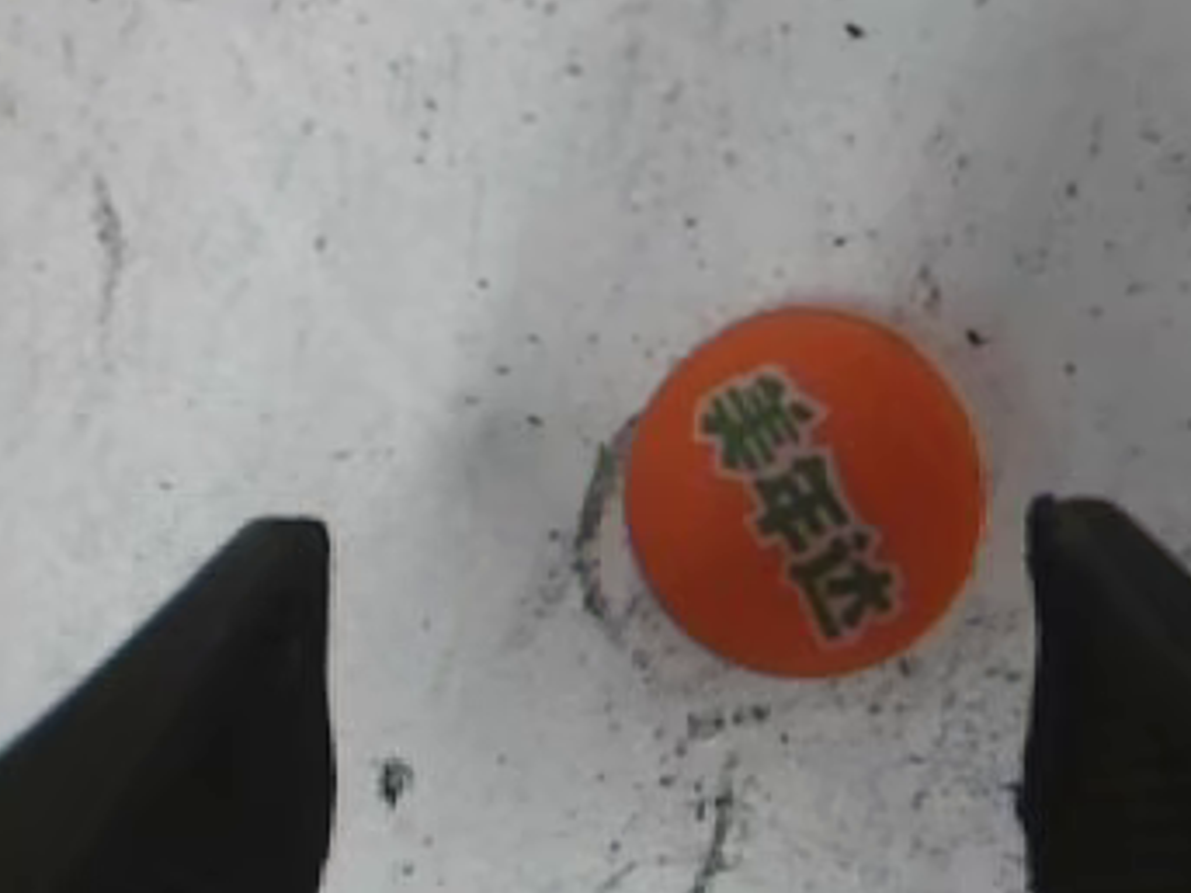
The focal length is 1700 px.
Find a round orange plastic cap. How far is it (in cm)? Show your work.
Location: (807, 498)
Opposite edges: (805, 310), (805, 675)
Apparent span = 675 - 310 = 365 px
Actual span ≈ 2.9 cm
Depth = focal length · actual span / apparent span = 1700 · 2.9 / 365 = 13.5 cm
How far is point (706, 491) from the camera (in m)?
0.14
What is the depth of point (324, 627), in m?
0.12
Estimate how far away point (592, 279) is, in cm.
14.7
